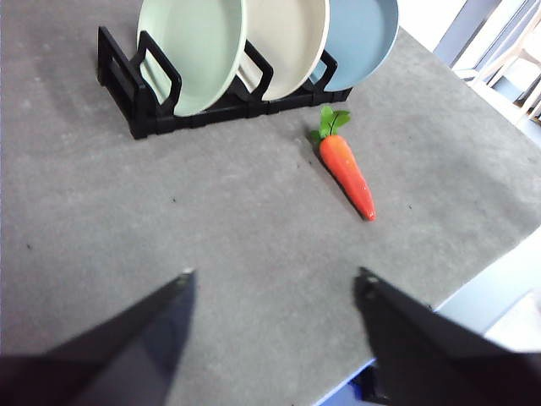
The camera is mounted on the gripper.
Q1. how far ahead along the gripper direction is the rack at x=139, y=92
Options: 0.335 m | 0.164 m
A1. 0.335 m

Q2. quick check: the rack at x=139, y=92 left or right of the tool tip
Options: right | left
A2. left

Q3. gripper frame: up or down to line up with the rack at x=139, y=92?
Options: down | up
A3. up

